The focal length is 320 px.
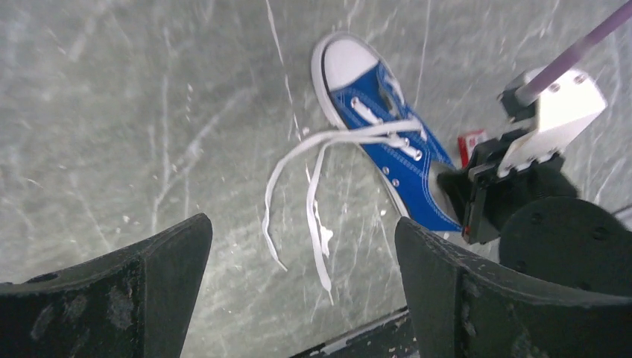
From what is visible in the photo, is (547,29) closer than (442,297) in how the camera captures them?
No

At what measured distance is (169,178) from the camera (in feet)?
1.07

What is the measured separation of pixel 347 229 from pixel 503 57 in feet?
1.09

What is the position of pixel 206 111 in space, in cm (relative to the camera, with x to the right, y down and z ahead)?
(-11.2, -7.2, 33.1)

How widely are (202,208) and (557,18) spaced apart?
0.57m

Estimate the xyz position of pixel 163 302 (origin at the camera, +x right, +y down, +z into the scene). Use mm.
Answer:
(-49, 39, 102)

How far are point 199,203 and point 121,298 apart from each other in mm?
266

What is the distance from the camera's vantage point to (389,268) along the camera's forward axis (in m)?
0.42

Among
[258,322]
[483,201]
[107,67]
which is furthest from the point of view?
[258,322]

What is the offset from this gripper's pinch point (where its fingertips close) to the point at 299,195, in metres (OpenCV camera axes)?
(-0.011, -0.001, 0.221)

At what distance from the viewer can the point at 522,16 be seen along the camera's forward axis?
0.46 metres

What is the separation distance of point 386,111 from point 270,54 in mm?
139

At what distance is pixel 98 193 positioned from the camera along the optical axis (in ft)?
1.00

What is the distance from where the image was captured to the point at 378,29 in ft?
1.27

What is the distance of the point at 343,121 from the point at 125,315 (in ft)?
0.99

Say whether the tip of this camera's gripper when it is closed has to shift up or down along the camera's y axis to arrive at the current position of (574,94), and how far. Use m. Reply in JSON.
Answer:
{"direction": "up", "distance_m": 0.075}

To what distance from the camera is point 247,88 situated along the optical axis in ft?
1.12

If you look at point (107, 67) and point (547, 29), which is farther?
point (547, 29)

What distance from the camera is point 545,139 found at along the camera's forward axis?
222 mm

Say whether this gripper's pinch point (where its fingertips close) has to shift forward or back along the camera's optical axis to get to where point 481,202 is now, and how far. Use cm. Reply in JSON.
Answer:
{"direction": "forward", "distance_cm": 11.4}

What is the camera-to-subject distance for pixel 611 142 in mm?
542

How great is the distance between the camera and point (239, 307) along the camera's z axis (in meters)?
0.36

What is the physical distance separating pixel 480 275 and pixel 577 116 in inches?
7.76

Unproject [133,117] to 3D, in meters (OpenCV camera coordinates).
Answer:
(-0.177, -0.062, 0.310)

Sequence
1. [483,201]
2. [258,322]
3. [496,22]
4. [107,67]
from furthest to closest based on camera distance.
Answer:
[496,22]
[258,322]
[107,67]
[483,201]

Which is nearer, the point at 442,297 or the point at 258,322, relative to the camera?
the point at 442,297

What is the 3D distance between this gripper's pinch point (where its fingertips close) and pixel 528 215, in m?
0.13
